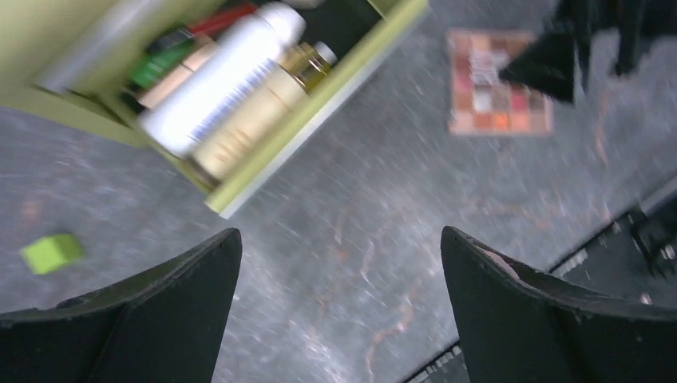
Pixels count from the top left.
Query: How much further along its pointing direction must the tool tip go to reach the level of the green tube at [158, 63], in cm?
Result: That'd be 18.1 cm.
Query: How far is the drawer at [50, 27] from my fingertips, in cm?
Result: approx 15.2 cm
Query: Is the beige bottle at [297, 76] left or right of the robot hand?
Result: Left, as far as I can tell.
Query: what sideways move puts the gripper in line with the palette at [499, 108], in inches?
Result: 6.3 in right, approximately.
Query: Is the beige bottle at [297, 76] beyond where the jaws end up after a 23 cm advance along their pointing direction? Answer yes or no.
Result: no
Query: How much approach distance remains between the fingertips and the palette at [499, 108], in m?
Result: Around 0.204 m to go.
